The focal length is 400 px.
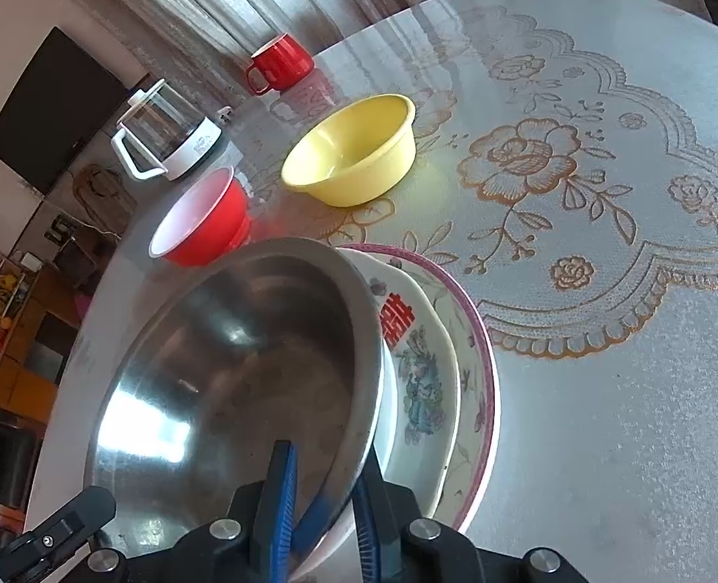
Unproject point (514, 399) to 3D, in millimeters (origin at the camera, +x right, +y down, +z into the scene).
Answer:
(67, 43, 155)

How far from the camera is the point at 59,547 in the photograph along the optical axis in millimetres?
108

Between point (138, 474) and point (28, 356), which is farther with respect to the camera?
point (28, 356)

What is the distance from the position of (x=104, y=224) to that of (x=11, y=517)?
191.8 centimetres

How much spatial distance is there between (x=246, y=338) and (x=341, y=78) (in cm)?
46.7

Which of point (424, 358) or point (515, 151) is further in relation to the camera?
point (515, 151)

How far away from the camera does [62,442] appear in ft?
1.186

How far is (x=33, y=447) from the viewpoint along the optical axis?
1675 millimetres

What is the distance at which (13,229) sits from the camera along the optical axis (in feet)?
6.713

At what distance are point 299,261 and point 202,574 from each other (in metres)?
0.131

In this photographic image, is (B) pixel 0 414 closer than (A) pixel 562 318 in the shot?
No

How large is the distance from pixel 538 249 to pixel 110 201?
2485 millimetres

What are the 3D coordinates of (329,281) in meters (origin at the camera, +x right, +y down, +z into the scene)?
(-0.011, -0.004, 0.155)

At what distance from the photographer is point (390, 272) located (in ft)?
0.583

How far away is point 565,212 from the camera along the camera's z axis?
196mm

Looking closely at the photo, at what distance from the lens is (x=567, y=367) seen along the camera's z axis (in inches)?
5.92

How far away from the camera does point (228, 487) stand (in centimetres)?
16.8
